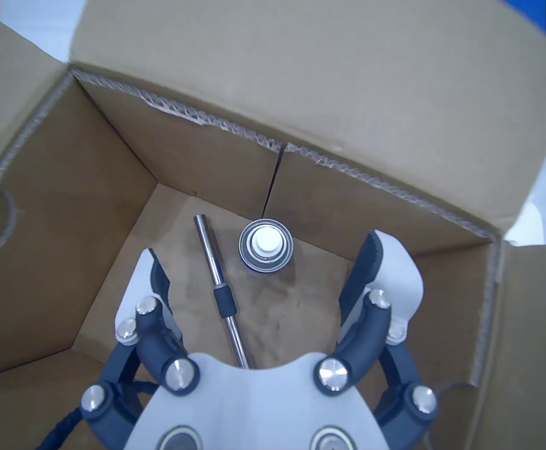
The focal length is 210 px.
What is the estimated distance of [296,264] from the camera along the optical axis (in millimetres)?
261

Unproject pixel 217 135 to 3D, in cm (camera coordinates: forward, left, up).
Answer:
(13.5, 3.3, 6.1)

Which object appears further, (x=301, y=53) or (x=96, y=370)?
(x=96, y=370)

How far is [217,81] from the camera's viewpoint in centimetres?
11.6

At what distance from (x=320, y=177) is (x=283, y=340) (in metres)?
0.19

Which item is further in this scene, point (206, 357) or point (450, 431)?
point (450, 431)

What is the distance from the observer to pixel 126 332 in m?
0.08

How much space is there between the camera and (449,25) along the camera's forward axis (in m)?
0.10

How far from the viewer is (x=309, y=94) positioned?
0.378 ft

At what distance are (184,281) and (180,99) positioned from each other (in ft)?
0.64

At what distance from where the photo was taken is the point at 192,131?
0.459ft

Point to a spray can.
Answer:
(265, 249)

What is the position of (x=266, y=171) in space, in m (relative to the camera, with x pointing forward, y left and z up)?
(0.156, 0.001, 0.042)

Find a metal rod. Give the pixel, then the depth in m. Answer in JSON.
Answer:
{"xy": [217, 290], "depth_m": 0.231}

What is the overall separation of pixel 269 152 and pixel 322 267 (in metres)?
0.18

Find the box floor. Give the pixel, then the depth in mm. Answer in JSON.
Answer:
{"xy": [298, 298], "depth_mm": 252}

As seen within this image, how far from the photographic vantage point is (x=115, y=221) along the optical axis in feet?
0.73

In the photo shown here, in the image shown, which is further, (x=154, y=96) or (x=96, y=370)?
(x=96, y=370)

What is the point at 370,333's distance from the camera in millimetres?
69

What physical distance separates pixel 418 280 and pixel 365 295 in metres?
0.02
